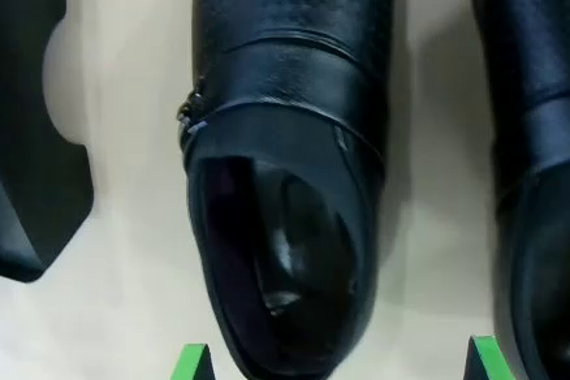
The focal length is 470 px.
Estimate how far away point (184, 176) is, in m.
0.257
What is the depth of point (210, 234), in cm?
17.2
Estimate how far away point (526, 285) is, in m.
0.156
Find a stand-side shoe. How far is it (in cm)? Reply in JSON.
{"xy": [288, 155], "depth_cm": 13.6}
